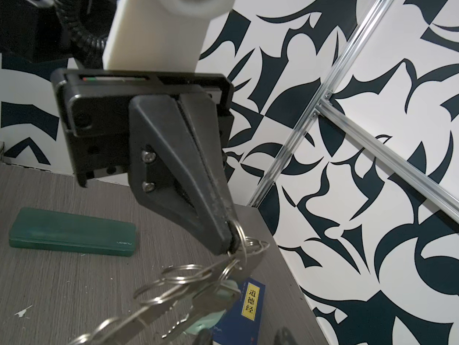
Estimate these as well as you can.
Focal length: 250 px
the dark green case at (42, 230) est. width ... 2.8 inches
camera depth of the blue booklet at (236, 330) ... 19.5 inches
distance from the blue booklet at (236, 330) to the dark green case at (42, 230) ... 15.6 inches
